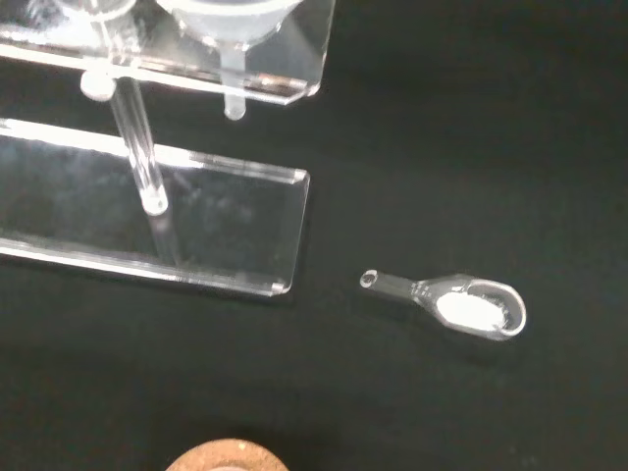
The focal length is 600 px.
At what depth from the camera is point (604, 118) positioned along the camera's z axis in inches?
19.51

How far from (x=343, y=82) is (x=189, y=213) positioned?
171 millimetres

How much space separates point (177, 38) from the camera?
0.25 m

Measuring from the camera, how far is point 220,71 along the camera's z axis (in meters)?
0.24

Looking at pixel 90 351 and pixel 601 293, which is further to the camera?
pixel 601 293

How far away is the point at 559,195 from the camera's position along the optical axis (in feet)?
1.49

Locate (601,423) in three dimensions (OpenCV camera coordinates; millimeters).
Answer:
(177, 116, 376)

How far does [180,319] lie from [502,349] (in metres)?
0.21

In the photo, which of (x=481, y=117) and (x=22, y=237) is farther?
(x=481, y=117)

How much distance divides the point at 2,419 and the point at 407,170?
31.0cm

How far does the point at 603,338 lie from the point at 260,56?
0.30m

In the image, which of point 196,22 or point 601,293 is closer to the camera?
point 196,22

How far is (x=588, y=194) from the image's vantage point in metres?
0.46

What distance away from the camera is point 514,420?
0.37 metres

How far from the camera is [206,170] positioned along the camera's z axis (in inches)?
17.03

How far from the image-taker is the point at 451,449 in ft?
1.18

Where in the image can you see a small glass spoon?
(461, 305)

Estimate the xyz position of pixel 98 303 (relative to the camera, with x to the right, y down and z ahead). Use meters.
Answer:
(-0.137, 0.042, 0.379)
